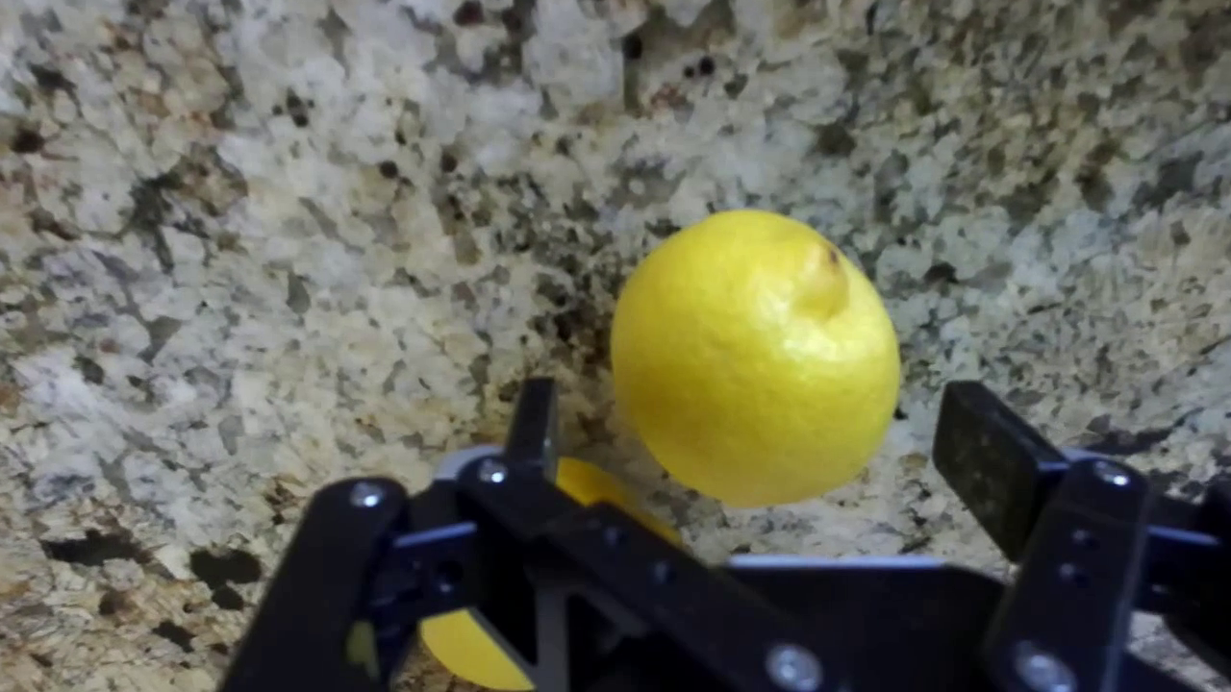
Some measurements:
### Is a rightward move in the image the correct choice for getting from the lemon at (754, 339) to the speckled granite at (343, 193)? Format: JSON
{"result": "no"}

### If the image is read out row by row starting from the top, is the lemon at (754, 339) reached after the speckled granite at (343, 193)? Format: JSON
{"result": "yes"}

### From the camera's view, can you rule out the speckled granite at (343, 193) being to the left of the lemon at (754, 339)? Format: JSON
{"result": "no"}

